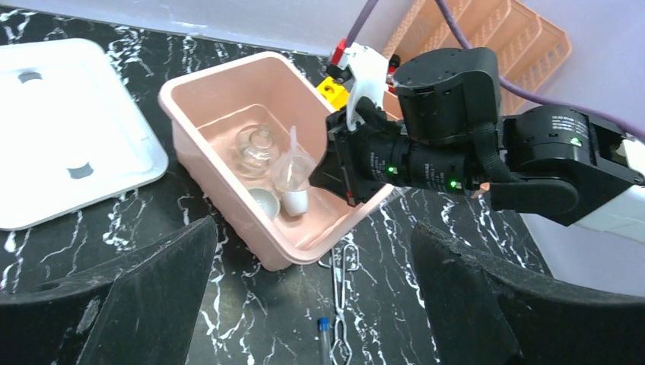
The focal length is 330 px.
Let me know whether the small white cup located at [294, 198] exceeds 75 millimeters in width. no
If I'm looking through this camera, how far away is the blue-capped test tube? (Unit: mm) 477
